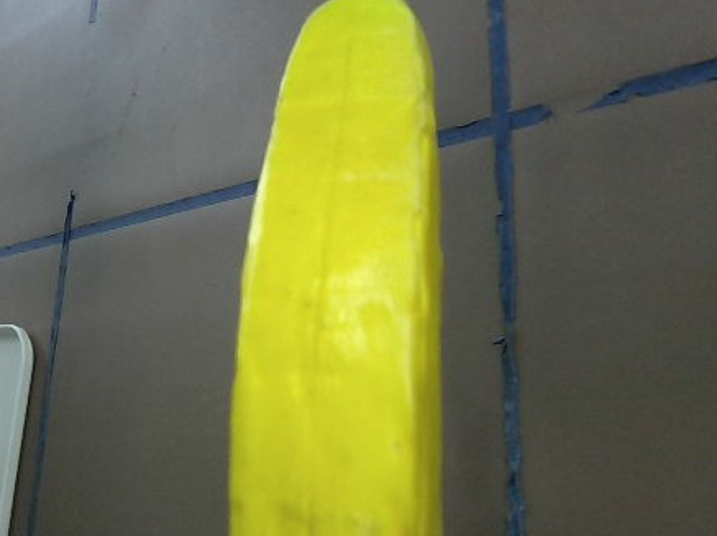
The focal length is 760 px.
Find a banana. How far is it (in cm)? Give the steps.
Location: (338, 379)
Edge pixels: (241, 310), (438, 308)
Size in the image = sqrt((438 - 241)**2 + (310 - 308)**2) = 197 px
True size ~ 3.4 cm
Distance from the camera = focal length * true size / size in the image = 760 * 3.4 / 197 = 13.1 cm
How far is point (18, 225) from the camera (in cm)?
72.0
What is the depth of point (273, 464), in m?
0.120
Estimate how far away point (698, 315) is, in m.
0.309
